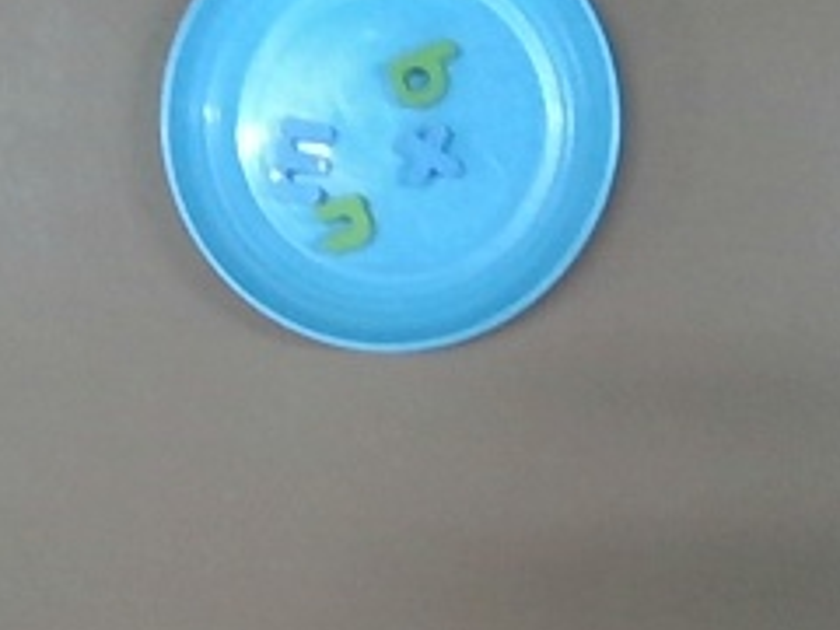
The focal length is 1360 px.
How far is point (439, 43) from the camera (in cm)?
60.2
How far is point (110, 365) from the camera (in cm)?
62.8
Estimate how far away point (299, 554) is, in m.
0.637
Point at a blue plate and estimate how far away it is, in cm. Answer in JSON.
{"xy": [393, 96], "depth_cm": 60.6}
